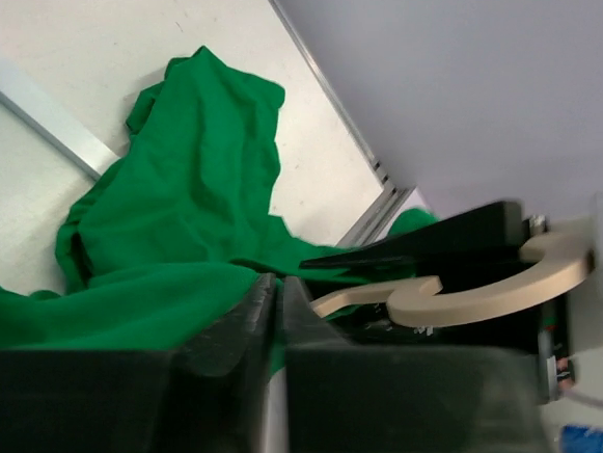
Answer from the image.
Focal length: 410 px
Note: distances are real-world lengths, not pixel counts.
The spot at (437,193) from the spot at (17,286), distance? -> 67.0 cm
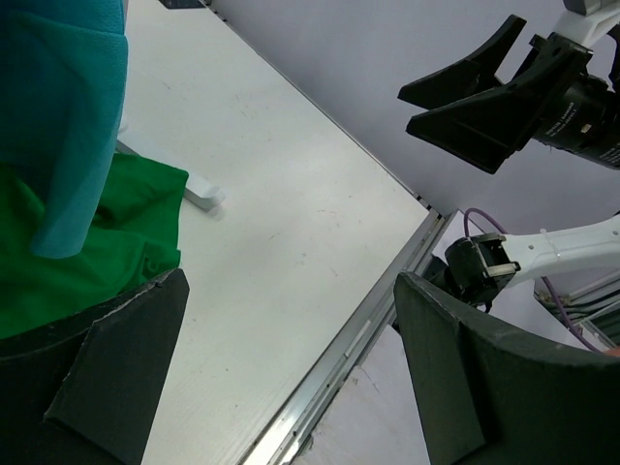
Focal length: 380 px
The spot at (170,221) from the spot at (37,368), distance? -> 42.5 cm
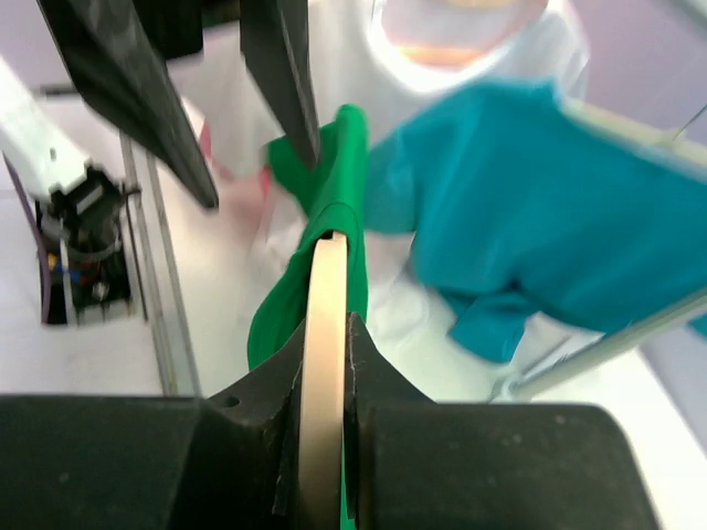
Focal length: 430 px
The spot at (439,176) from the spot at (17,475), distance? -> 40.2 cm
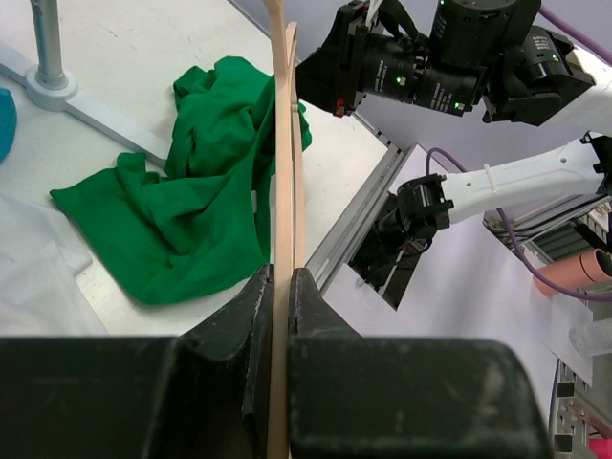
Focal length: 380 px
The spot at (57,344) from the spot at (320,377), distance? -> 2.5 cm
